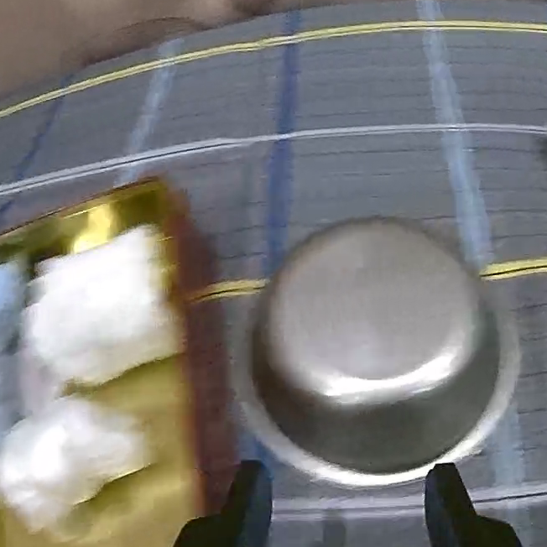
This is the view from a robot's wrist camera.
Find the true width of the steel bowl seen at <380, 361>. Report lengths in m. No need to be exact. 0.11
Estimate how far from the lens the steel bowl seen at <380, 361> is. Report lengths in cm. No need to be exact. 19
